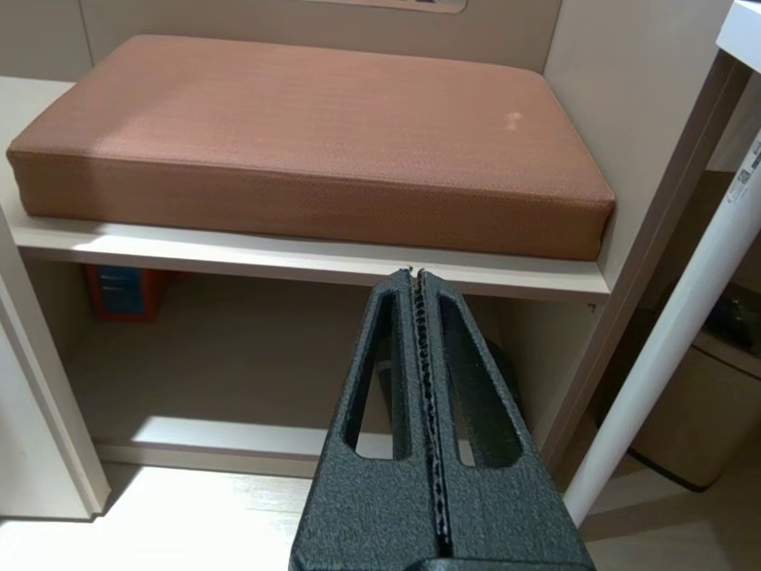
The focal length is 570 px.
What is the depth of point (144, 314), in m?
1.050
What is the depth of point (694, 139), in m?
0.523
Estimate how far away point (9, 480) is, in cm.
76.9
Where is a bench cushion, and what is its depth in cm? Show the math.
Pixel: (312, 131)
Edges: (33, 120), (595, 166)
Apparent span = √((595 − 33)² + (166 − 120)²) = 564 px
Actual span ≈ 67.6 cm
Distance = focal length × actual span ÷ apparent span = 570 × 67.6 ÷ 564 = 68.3 cm
